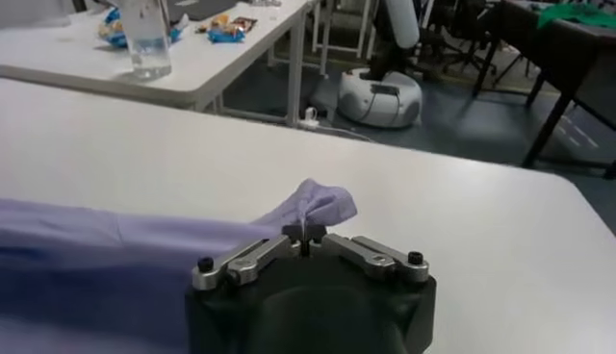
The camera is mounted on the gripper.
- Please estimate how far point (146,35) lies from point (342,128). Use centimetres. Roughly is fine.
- Straight line: 168 centimeters.
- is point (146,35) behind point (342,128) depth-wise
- no
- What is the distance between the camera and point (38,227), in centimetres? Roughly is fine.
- 29 centimeters, roughly.
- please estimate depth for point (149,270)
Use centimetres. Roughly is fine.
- Roughly 27 centimeters.
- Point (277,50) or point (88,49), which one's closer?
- Point (88,49) is closest.
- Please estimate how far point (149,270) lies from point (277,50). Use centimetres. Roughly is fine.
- Straight line: 347 centimeters.
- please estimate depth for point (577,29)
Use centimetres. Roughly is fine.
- Close to 158 centimeters.
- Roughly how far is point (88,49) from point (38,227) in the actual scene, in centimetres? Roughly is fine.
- That's roughly 61 centimeters.
